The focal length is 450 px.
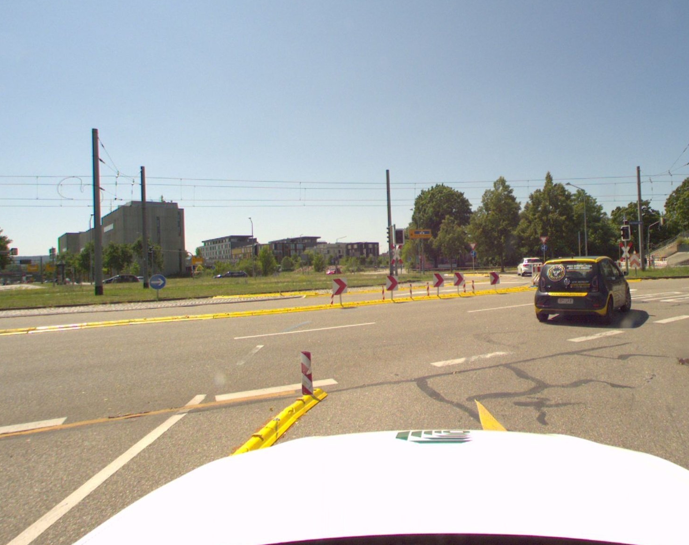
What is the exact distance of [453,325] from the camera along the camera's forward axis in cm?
998

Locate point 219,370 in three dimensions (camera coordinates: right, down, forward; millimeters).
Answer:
(-1729, 1401, 7138)

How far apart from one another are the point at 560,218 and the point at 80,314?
48597 mm

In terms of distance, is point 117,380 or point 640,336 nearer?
point 117,380

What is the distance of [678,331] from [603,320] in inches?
54.2

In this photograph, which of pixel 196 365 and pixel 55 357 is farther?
pixel 55 357

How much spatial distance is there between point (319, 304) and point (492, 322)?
729 cm

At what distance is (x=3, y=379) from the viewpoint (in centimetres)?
739

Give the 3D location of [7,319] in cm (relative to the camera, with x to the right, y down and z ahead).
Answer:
(-1030, 142, 1659)

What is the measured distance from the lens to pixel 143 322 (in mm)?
13198

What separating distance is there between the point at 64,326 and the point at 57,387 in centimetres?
791

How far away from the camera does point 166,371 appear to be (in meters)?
7.30

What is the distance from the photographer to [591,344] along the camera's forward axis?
23.8 ft

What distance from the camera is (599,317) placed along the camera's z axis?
27.4 ft

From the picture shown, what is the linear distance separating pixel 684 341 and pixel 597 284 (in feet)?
6.27

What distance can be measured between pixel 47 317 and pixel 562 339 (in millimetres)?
16054

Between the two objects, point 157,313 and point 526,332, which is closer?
point 526,332

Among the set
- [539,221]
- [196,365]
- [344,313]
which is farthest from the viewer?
[539,221]

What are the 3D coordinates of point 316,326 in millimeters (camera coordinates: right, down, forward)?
(-540, 1223, 10981)

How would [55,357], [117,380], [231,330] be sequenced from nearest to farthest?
1. [117,380]
2. [55,357]
3. [231,330]

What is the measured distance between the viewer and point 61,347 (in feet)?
33.0

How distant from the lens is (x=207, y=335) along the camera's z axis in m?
10.6

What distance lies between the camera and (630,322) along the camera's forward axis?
897 centimetres
